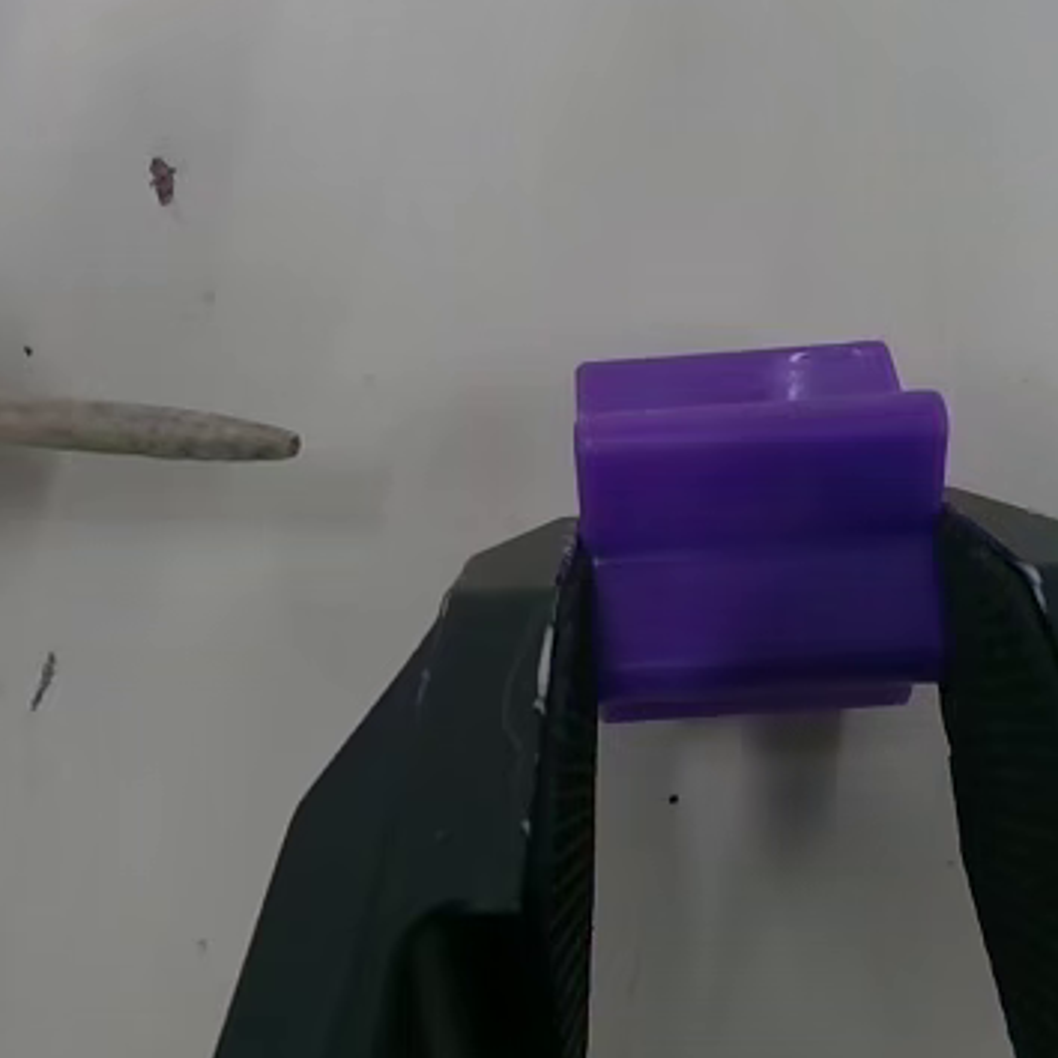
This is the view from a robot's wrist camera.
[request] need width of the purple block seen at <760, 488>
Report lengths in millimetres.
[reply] 27 millimetres
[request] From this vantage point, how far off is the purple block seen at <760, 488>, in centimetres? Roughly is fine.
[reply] 9 centimetres
